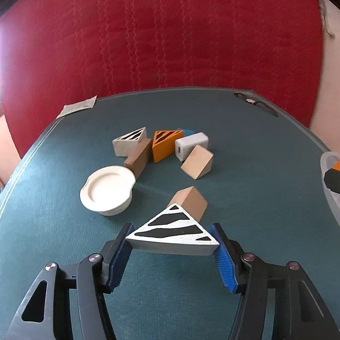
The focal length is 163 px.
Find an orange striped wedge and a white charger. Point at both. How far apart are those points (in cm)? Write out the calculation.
Orange striped wedge: at (163, 144), depth: about 21.8 cm
White charger: at (190, 143), depth: about 21.2 cm
Difference in the image plane: about 3.6 cm
Depth difference = 21.8 - 21.2 = 0.6 cm
Distance = sqrt(difference in the image plane^2 + depth difference^2) = sqrt(3.6^2 + 0.6^2) = 3.6 cm
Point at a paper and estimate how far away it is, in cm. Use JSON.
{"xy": [76, 109], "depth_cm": 42.7}
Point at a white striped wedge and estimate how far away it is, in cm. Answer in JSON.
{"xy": [129, 139], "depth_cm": 21.8}
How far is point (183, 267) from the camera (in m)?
0.13
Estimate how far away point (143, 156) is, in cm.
20.9
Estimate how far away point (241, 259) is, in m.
0.07
